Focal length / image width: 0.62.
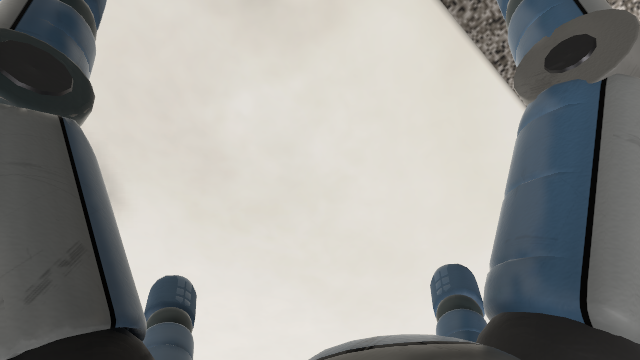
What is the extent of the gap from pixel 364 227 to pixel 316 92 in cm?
15.9

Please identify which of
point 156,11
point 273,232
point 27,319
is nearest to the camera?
point 27,319

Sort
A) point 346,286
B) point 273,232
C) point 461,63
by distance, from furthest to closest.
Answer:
1. point 346,286
2. point 273,232
3. point 461,63

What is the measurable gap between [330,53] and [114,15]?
6.41 inches

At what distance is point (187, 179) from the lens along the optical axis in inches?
15.14

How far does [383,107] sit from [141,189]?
0.241m

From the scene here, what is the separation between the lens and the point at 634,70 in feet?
0.211

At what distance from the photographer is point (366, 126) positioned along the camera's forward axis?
1.172ft

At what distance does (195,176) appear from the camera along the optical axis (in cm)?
38.3

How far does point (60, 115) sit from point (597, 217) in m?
0.083

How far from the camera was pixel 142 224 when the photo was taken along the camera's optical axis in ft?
1.362

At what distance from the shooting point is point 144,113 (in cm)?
34.4

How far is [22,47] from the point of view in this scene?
0.231ft

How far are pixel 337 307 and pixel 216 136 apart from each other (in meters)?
0.267

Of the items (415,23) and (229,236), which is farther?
(229,236)

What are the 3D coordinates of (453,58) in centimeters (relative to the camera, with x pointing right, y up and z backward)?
(10.7, 9.7, -32.4)

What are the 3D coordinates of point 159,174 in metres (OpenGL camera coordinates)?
(-0.151, 0.005, -0.380)

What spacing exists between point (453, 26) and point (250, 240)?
0.281m

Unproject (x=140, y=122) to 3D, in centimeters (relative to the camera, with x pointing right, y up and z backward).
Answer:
(-15.5, 5.0, -34.9)

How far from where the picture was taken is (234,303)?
1.610 ft

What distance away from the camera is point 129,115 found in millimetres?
345

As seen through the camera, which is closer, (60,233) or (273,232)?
(60,233)

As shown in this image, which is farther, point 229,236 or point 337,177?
point 229,236
